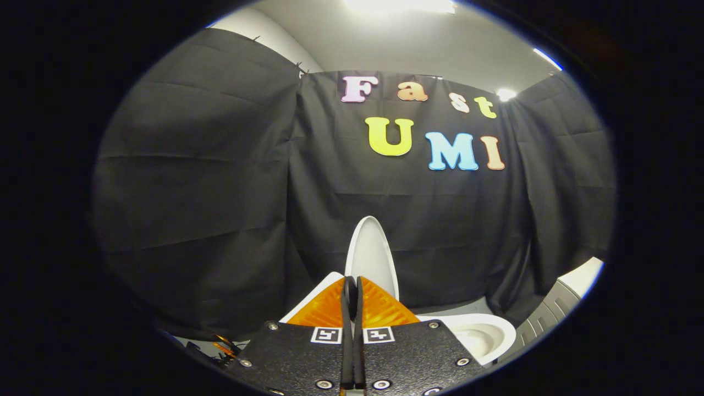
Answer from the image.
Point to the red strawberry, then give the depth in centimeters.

I can't see the red strawberry here.

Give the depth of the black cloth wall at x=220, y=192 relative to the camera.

55.9 cm

